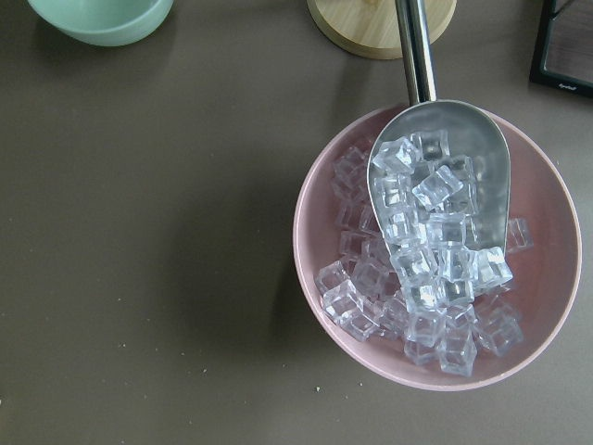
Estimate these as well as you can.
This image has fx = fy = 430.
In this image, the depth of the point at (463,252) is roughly 11.7in.
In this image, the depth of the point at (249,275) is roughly 15.1in.
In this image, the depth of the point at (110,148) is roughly 15.7in.
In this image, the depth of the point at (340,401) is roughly 14.4in.
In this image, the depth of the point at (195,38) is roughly 16.5in.
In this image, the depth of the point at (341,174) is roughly 13.0in.
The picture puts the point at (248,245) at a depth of 15.2in.
